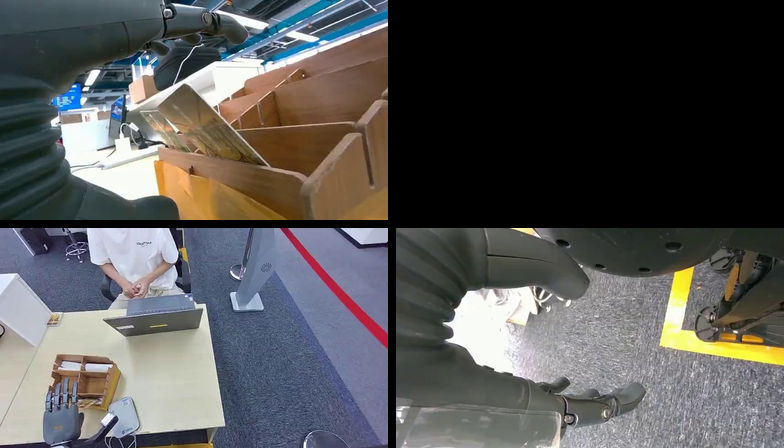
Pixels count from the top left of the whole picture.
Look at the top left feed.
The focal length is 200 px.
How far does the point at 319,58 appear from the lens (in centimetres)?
20.5

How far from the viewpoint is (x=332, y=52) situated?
0.195 m

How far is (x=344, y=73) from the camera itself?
14.9 centimetres

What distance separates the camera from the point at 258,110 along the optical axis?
0.622 feet

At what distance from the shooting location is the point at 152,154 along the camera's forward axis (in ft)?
2.234
